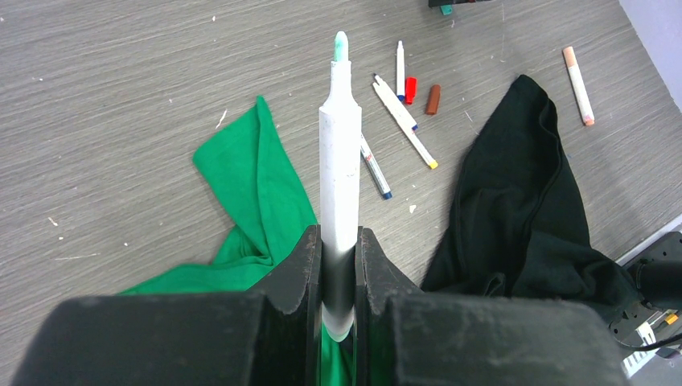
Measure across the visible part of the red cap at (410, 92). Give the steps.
Actual span ≈ 3.6 cm
Edges: (410, 104), (411, 77)
Apparent span = sqrt((411 - 410)^2 + (104 - 77)^2) = 27 px
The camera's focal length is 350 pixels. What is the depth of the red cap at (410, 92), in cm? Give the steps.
Depth = focal length * actual span / apparent span = 350 * 3.6 / 27 = 46.7 cm
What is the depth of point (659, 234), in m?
0.505
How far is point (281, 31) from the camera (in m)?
0.415
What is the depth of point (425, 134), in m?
0.438
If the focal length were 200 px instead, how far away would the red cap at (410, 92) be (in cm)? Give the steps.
Depth = focal length * actual span / apparent span = 200 * 3.6 / 27 = 26.7 cm
